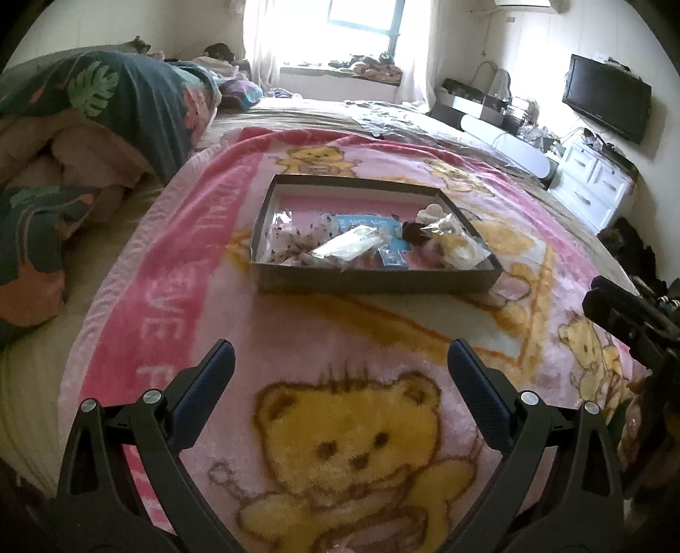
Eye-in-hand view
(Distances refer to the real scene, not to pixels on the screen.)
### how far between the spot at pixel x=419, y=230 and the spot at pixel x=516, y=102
250.2 centimetres

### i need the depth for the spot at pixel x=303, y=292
27.0 centimetres

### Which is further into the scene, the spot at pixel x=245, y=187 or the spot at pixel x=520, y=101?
the spot at pixel x=520, y=101

